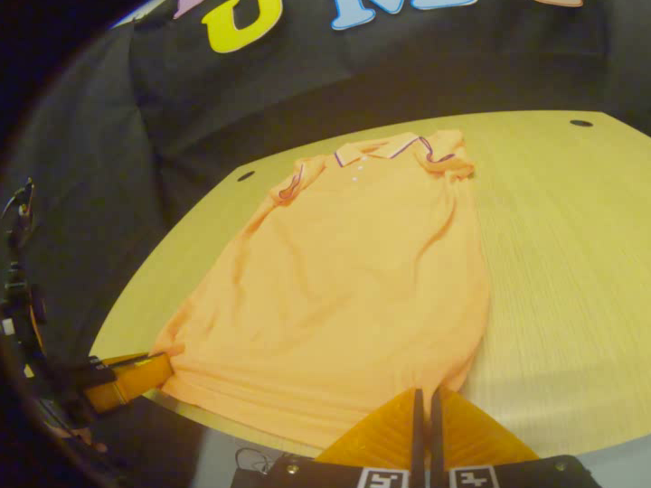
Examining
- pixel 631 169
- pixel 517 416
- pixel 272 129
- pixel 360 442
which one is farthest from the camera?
pixel 272 129

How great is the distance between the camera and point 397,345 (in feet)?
0.647

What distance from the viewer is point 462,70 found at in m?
0.518

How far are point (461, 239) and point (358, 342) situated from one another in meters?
0.152

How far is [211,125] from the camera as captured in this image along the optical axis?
814 millimetres

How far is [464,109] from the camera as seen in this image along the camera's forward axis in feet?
1.956

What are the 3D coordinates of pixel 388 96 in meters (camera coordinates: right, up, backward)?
(0.122, 0.428, -0.634)

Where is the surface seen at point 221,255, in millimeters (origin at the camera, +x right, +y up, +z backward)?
(-157, -15, -411)

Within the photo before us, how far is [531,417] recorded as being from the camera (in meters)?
0.110

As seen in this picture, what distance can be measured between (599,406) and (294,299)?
279mm

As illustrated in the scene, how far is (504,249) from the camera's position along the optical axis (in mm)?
227

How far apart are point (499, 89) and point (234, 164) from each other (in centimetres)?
81.8

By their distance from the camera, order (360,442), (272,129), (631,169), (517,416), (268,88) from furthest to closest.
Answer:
1. (272,129)
2. (268,88)
3. (631,169)
4. (517,416)
5. (360,442)

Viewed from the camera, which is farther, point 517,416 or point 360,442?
point 517,416

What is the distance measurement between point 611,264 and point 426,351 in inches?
7.50

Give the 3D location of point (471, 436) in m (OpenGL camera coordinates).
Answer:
(0.048, -0.082, -0.075)

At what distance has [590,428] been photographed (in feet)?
0.262

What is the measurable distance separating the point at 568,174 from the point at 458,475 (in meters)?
0.407

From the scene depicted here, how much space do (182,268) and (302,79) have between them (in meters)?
0.585

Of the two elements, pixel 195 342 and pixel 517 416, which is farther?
pixel 195 342

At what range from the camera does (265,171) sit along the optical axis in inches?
28.55

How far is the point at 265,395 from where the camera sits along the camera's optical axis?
0.201m

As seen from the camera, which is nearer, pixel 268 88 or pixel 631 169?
pixel 631 169
